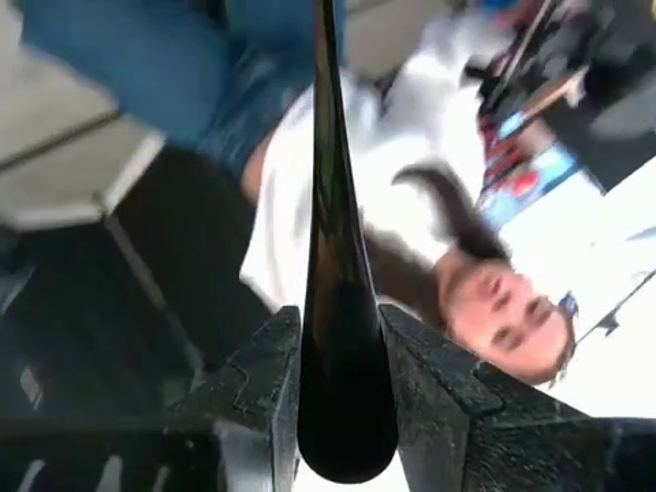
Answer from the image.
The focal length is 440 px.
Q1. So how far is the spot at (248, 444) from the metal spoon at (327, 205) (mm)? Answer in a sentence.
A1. I get 58 mm.

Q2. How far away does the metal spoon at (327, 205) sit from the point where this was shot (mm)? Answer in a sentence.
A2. I'd say 96 mm.

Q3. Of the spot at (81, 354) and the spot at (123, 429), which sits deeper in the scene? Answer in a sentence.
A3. The spot at (81, 354) is the farther one.

